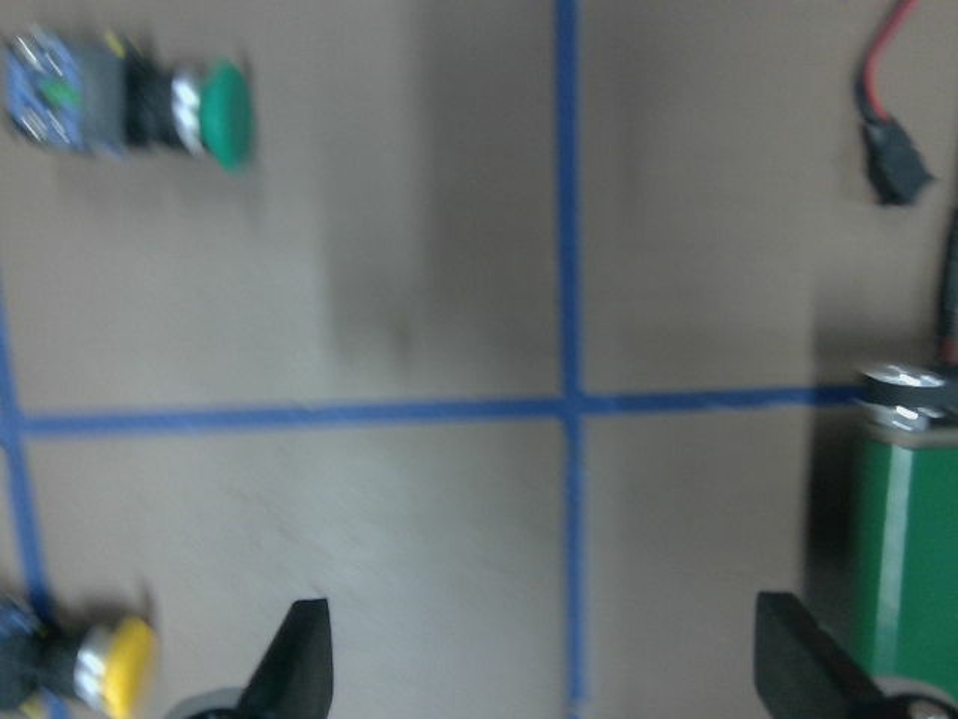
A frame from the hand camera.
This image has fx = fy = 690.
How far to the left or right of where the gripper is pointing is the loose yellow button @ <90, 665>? 17.3 cm to the left
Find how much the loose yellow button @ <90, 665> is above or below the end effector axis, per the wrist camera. 7.9 cm down
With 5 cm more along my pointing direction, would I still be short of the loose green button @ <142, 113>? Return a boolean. True
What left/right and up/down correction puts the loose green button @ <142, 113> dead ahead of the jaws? 13.5 cm to the left, then 13.6 cm up
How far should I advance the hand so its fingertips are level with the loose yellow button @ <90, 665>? About 11.2 cm
